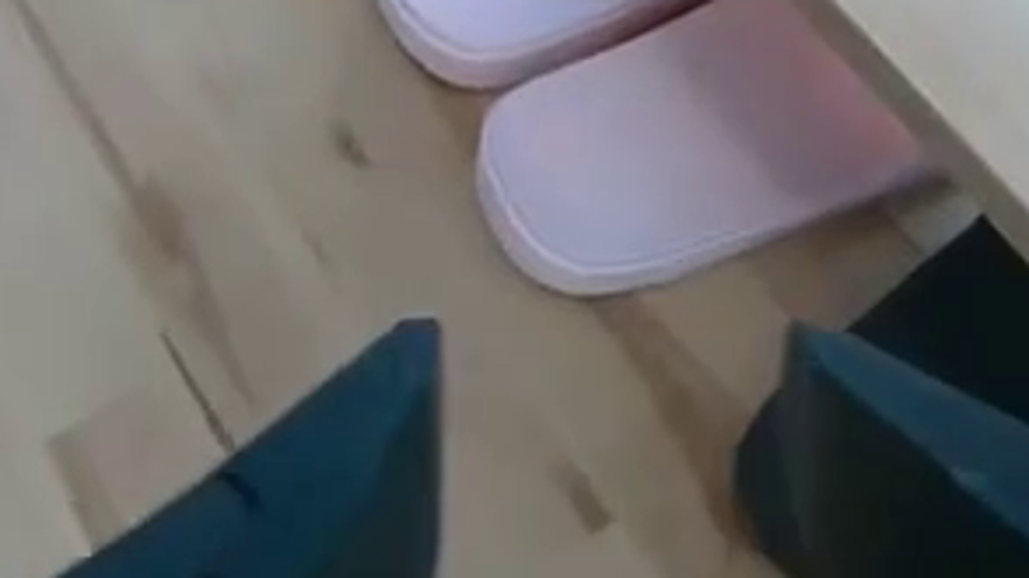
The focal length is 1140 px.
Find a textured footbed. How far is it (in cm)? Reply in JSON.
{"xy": [705, 138], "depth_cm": 39.1}
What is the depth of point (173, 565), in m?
0.063
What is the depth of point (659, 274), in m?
0.374
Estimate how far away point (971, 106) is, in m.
0.252
